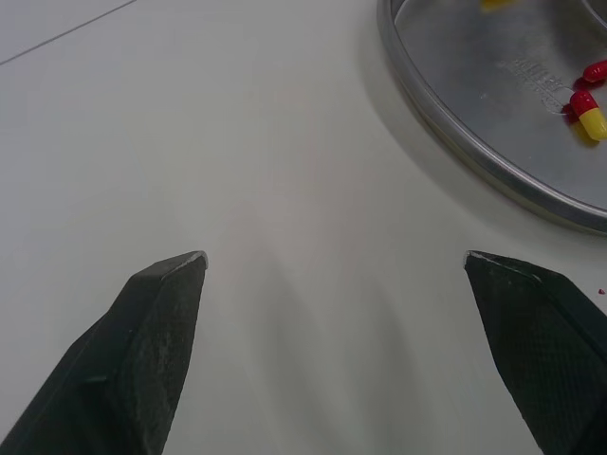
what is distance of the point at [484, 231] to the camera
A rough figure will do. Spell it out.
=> Fifteen centimetres
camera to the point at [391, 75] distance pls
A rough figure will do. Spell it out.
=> Eighteen centimetres
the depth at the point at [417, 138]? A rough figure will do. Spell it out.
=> Seventeen centimetres
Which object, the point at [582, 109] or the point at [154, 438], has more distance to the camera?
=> The point at [582, 109]
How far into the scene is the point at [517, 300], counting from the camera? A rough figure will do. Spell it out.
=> Eight centimetres
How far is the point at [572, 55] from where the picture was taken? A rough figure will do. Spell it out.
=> Eighteen centimetres
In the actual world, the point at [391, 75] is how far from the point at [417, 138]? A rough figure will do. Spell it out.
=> Four centimetres
